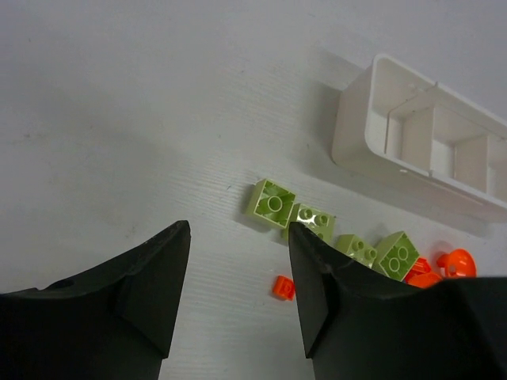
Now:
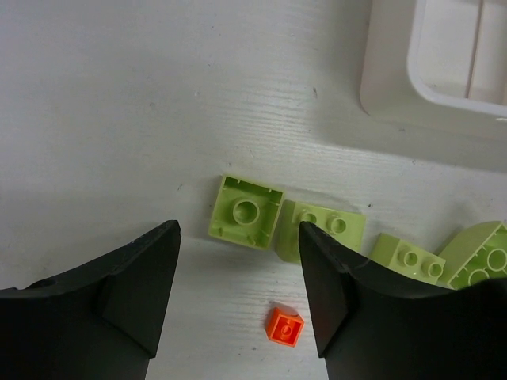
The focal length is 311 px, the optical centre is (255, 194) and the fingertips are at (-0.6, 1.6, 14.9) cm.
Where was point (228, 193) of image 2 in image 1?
[266, 190]
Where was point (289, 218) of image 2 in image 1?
[296, 213]
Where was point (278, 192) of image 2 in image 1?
[293, 194]
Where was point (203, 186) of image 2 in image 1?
[244, 188]
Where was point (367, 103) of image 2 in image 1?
[336, 156]
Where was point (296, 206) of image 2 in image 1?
[300, 205]
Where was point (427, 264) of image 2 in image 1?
[368, 251]
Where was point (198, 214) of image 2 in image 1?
[239, 204]
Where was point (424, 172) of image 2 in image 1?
[363, 201]
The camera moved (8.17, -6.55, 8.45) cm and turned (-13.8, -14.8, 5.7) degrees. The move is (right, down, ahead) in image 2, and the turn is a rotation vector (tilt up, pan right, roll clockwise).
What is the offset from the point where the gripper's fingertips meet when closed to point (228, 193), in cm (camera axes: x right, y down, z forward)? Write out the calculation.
Match in image 1: (266, 190)
Lens distortion: small
With the camera's turn undone = (266, 190) rotated by (13.8, 14.8, -5.7) degrees = (347, 106)
Disparity in x = 347 - 228 = 119 px
Pixels from centre = 347 - 255 = 92 px
Depth = (focal length * move right - pixels from centre * move ahead) / disparity = (311 * 8.17 - 92 * 8.45) / 119 = (2540.87 - 777.4) / 119 = 1763.47 / 119 = 14.8 cm
Right of the camera = (x - centre x) * depth / focal length = (228 - 255) * 14.8 / 311 = -1.3 cm
Down from the camera = (y - centre y) * depth / focal length = (193 - 194) * 14.8 / 311 = 0.0 cm
From the fingertips = (right, down, depth) - fingertips = (-1.3, 0.0, 14.8) - (-0.6, 1.6, 14.9) = (-0.7, -1.6, -0.1) cm
Between the fingers? maybe
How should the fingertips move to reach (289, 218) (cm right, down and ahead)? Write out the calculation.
Match in image 1: (296, 213)
Lens distortion: small
With the camera's turn undone = (296, 213) rotated by (13.8, 14.8, -5.7) degrees = (382, 127)
Disparity in x = 382 - 289 = 93 px
Pixels from centre = 382 - 255 = 127 px
Depth = (focal length * move right - pixels from centre * move ahead) / disparity = (311 * 8.17 - 127 * 8.45) / 93 = (2540.87 - 1073.15) / 93 = 1467.72 / 93 = 15.8 cm
Right of the camera = (x - centre x) * depth / focal length = (289 - 255) * 15.8 / 311 = 1.7 cm
Down from the camera = (y - centre y) * depth / focal length = (218 - 194) * 15.8 / 311 = 1.2 cm
From the fingertips = (right, down, depth) - fingertips = (1.7, 1.2, 15.8) - (-0.6, 1.6, 14.9) = (2.3, -0.4, 0.9) cm
Between the fingers? maybe
